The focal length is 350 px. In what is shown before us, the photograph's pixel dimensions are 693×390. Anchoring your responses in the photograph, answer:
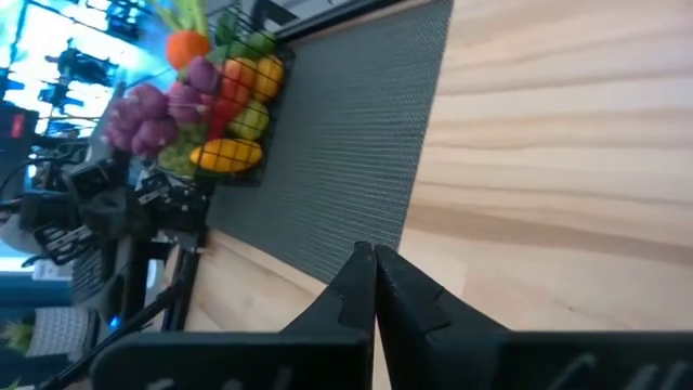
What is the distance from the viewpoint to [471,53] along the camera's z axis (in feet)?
1.19

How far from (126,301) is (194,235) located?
0.33 meters

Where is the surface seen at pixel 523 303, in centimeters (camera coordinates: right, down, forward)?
(14.7, 8.6, 28.4)

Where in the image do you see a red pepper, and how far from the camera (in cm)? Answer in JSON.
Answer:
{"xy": [220, 113], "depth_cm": 54.2}

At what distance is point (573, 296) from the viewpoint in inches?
10.27

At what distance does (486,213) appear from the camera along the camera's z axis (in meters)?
0.32

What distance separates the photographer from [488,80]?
34.2 cm

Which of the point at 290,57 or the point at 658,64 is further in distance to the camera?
the point at 290,57

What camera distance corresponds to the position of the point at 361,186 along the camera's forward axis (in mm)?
440

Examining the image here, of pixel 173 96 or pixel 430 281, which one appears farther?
pixel 173 96

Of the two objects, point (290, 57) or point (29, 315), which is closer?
point (290, 57)

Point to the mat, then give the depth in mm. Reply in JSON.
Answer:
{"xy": [344, 173], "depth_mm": 465}

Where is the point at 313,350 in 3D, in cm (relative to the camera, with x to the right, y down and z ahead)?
(-0.3, 1.5, 3.5)

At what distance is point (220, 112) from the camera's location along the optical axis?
54.1cm

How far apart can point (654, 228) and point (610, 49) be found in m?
0.14

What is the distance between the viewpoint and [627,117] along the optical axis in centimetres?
25.7

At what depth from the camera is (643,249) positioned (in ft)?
0.78

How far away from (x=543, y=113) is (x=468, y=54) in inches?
4.27

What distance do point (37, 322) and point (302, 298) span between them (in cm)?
100.1
